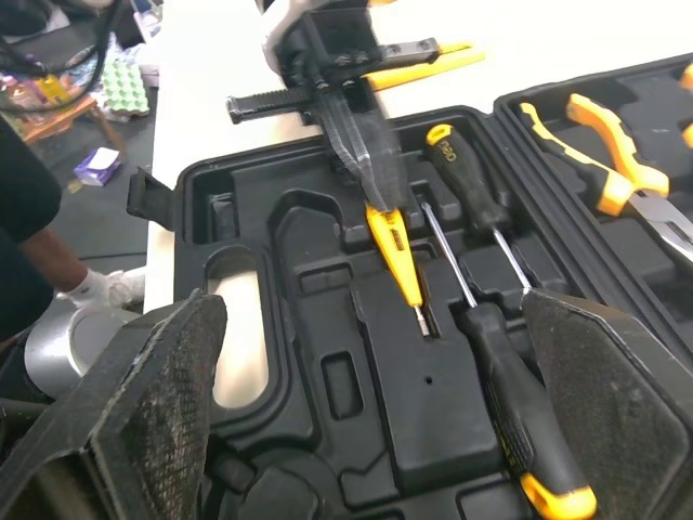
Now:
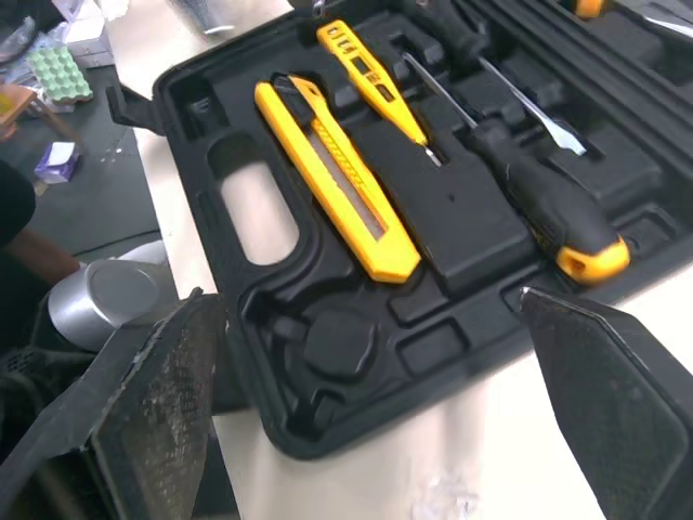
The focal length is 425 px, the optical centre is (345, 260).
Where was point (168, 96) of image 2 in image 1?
[190, 189]
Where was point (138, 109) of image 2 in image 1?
[154, 200]
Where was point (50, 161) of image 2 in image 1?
[91, 164]
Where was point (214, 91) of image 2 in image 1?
[236, 192]
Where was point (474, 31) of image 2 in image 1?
[495, 200]
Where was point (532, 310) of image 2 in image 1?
on the gripper
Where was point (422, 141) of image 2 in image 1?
[418, 303]
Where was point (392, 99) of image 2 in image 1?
[401, 248]
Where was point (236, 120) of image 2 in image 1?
[246, 230]
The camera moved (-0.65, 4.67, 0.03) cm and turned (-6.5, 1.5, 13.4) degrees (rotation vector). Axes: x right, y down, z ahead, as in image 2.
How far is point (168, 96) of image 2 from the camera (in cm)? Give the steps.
Same point in image 1: (190, 189)
Lens distortion: small
Without the rotation = (190, 189) rotated by (6.5, -1.5, -13.4) degrees = (156, 179)
Shift in y = 179 - 96 = 83 px
Pixels from centre = 179 - 260 = -81 px
Depth = (focal length * move down - pixels from centre * move ahead) / shift = (425 * 4.67 - (-81) * 0.03) / 83 = (1984.75 - (-2.43)) / 83 = 1987.18 / 83 = 23.9 cm
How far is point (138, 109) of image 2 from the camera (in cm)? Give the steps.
Same point in image 1: (154, 200)
Lens distortion: small
Without the rotation = (154, 200) rotated by (6.5, -1.5, -13.4) degrees = (122, 198)
Shift in y = 198 - 109 = 89 px
Pixels from centre = 198 - 260 = -62 px
Depth = (focal length * move down - pixels from centre * move ahead) / shift = (425 * 4.67 - (-62) * 0.03) / 89 = (1984.75 - (-1.86)) / 89 = 1986.61 / 89 = 22.3 cm
